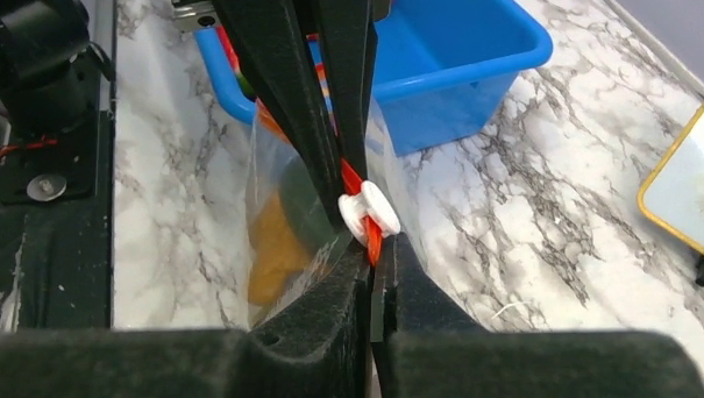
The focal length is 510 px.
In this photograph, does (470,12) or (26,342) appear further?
(470,12)

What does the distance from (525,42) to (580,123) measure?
0.526 ft

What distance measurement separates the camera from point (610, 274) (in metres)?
0.451

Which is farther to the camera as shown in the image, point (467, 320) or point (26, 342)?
point (467, 320)

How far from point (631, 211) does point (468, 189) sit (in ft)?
0.573

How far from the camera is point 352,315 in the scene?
8.8 cm

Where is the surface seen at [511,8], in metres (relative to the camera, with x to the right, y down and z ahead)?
(0.159, -0.190, 0.482)

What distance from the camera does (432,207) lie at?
1.586ft

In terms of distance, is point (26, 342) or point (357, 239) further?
point (357, 239)

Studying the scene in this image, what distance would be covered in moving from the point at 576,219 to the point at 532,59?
0.548 feet

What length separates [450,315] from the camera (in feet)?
0.276

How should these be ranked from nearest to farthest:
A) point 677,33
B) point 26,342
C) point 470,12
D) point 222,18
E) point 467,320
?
1. point 26,342
2. point 467,320
3. point 222,18
4. point 470,12
5. point 677,33

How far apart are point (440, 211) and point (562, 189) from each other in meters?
0.139

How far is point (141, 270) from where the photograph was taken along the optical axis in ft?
1.399

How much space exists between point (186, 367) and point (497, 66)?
42.9 cm

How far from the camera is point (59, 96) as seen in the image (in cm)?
46.7

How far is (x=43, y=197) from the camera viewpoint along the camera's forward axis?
0.453m

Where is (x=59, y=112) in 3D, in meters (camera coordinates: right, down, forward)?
(-0.262, -0.079, 0.478)

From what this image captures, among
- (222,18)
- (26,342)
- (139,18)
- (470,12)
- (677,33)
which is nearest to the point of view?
(26,342)

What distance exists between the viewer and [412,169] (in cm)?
51.0

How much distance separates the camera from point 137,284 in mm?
419

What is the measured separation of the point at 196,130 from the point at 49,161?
0.127 metres

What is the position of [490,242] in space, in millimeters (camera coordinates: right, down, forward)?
(130, 41, 464)
